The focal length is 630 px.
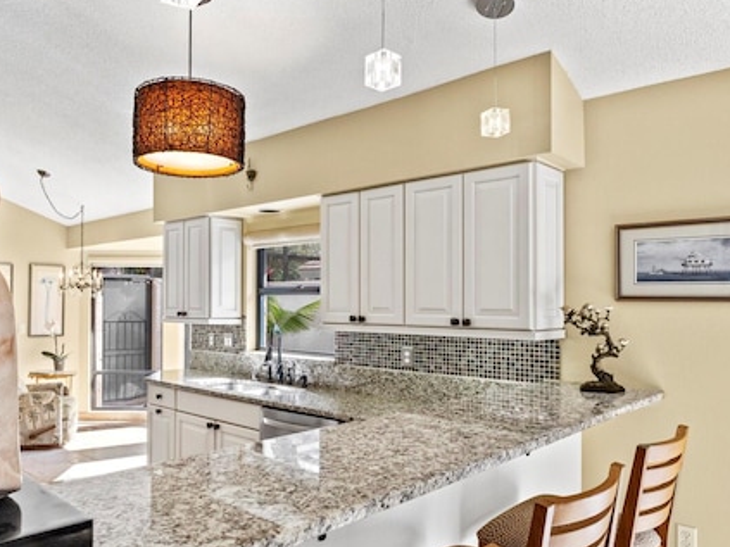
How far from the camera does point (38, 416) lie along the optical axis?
5.94 metres

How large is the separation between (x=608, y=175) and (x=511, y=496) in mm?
1728

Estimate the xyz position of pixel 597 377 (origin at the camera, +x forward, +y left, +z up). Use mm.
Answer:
(3012, -1057, -478)

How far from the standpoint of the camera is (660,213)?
3109mm

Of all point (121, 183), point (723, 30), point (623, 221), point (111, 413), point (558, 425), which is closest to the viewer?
point (558, 425)

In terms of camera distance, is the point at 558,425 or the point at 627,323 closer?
the point at 558,425

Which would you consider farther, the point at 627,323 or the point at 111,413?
the point at 111,413

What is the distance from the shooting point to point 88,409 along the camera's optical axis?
7553 millimetres

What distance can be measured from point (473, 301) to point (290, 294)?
76.0 inches

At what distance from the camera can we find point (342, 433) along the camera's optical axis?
5.76 feet

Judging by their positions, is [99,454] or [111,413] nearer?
[99,454]

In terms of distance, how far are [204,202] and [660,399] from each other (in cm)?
330

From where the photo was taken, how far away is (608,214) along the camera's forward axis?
3.25 metres

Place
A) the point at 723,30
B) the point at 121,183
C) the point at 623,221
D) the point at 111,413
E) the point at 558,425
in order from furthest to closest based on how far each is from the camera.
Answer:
the point at 111,413
the point at 121,183
the point at 623,221
the point at 723,30
the point at 558,425

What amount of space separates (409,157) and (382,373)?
1325 mm

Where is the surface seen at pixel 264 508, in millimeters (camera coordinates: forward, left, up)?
(1104, 181, -423)

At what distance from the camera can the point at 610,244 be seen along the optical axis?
3.24 metres

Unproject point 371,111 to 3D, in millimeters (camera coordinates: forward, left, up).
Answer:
(3674, -29, 938)

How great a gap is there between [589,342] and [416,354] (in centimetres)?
97

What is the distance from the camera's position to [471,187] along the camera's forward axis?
327 cm

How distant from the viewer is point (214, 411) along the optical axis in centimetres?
391

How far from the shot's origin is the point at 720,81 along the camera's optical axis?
298 cm

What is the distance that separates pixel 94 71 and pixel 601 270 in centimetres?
314
